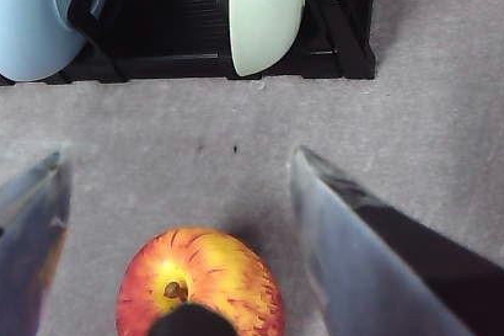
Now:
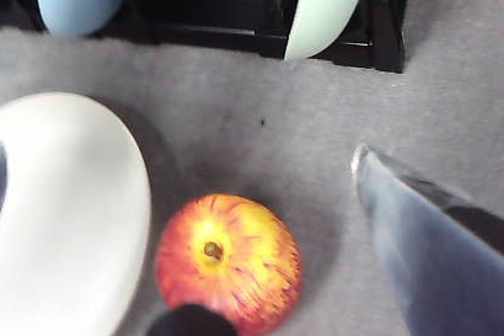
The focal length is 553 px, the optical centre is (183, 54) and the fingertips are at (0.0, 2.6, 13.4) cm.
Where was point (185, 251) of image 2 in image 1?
[145, 296]
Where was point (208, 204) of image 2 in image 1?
[168, 240]
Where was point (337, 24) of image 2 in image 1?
[283, 27]
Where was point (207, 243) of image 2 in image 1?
[168, 283]
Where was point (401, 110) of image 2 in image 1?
[376, 117]
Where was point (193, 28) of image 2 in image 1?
[157, 59]
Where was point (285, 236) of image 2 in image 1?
[256, 267]
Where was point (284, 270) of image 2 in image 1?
[255, 305]
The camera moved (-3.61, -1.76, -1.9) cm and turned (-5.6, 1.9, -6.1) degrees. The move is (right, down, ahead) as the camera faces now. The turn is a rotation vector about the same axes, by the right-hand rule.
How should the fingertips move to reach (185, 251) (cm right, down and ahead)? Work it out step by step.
In image 1: (145, 296)
Lens distortion: small
Corrected for the turn = (145, 296) rotated by (5.6, -1.9, 6.1) degrees = (106, 229)
Shift in x = 106 - 185 = -79 px
Pixels from centre = 106 - 183 = -77 px
Depth = (focal length * move right - pixels from centre * move ahead) / shift = (553 * (-3.61) - (-77) * (-1.9)) / (-79) = (-1996.33 - 146.3) / (-79) = -2142.63 / (-79) = 27.1 cm
Right of the camera = (x - centre x) * depth / focal length = (185 - 183) * 27.1 / 553 = 0.1 cm
Down from the camera = (y - centre y) * depth / focal length = (251 - 54) * 27.1 / 553 = 9.7 cm
From the fingertips = (right, down, depth) - fingertips = (0.1, 9.7, 27.1) - (0.0, 2.6, 13.4) = (0.1, 7.1, 13.7) cm
Between the fingers? no
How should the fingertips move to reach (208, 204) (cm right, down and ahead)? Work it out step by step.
In image 1: (168, 240)
Lens distortion: small
Corrected for the turn = (168, 240) rotated by (5.6, -1.9, 6.1) degrees = (134, 178)
Shift in x = 134 - 208 = -74 px
Pixels from centre = 134 - 183 = -49 px
Depth = (focal length * move right - pixels from centre * move ahead) / shift = (553 * (-3.61) - (-49) * (-1.9)) / (-74) = (-1996.33 - 93.1) / (-74) = -2089.43 / (-74) = 28.2 cm
Right of the camera = (x - centre x) * depth / focal length = (208 - 183) * 28.2 / 553 = 1.3 cm
Down from the camera = (y - centre y) * depth / focal length = (204 - 54) * 28.2 / 553 = 7.6 cm
From the fingertips = (right, down, depth) - fingertips = (1.3, 7.6, 28.2) - (0.0, 2.6, 13.4) = (1.3, 5.0, 14.8) cm
Between the fingers? no
